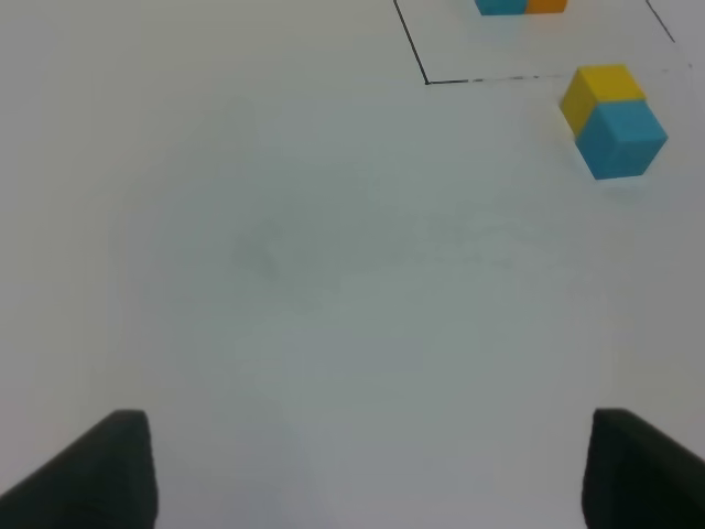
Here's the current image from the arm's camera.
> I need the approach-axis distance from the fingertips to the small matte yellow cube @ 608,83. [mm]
About 401 millimetres.
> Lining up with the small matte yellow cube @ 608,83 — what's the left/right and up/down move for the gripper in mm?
181 millimetres to the right, 8 millimetres up.
